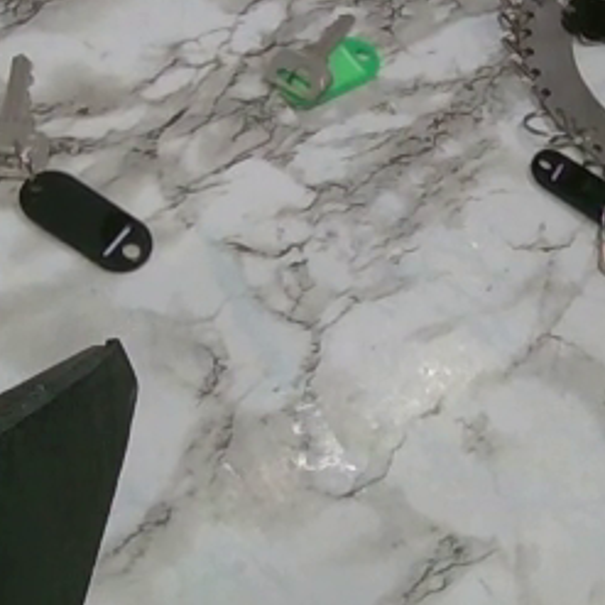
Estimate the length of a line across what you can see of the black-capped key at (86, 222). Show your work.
Physical size: about 4.8 cm
Edges: (27, 182), (145, 261)
Apparent size = sqrt((145 - 27)^2 + (261 - 182)^2) = 142 px
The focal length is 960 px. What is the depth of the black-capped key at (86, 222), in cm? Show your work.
Distance = focal length * physical size / apparent size = 960 * 4.8 / 142 = 32.5 cm
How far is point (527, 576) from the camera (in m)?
0.32
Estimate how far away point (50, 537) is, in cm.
11.9
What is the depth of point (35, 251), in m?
0.32
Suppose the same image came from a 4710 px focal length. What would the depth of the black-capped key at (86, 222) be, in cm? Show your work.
Distance = focal length * physical size / apparent size = 4710 * 4.8 / 142 = 159.2 cm
